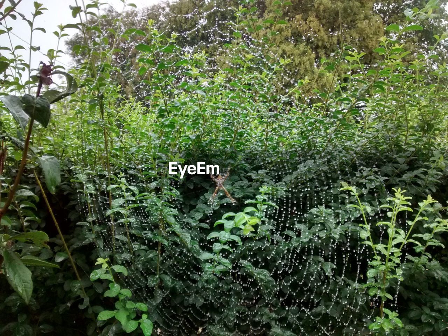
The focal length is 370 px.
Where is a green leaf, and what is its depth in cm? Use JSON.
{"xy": [36, 262], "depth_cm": 44.6}
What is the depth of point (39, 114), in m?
0.375
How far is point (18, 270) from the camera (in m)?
0.413
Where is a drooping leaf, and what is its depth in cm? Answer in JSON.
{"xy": [33, 238], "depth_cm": 44.7}
